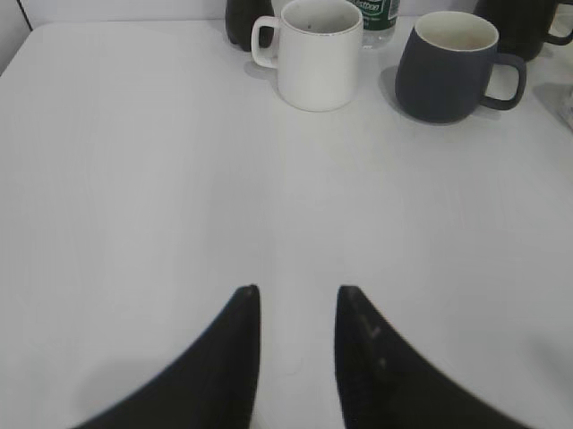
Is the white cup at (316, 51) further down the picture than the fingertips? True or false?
False.
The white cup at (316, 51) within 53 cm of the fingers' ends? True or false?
True.
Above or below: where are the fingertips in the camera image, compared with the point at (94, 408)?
Above.
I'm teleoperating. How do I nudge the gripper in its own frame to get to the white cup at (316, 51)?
Right by 2.4 cm, then up by 5.6 cm, then forward by 35.2 cm.
